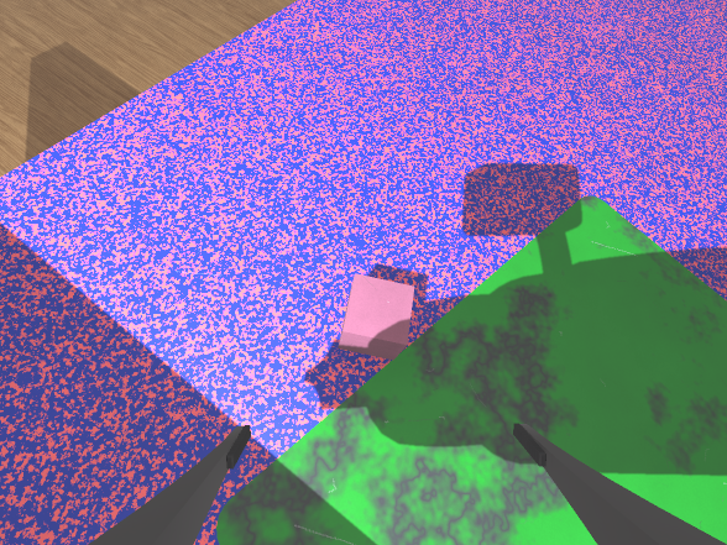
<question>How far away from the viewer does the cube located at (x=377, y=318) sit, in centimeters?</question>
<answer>The depth is 18.5 cm.</answer>
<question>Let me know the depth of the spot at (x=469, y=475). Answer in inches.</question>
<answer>The camera is 7.4 in from the spot at (x=469, y=475).</answer>
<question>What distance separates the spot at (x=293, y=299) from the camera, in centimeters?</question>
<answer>The spot at (x=293, y=299) sits about 21.9 cm away.</answer>
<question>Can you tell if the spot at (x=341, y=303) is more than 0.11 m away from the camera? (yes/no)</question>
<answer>yes</answer>
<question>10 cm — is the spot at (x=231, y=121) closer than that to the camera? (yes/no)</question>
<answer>no</answer>
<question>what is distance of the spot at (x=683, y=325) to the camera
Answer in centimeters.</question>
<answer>I'd estimate 24.7 cm.</answer>
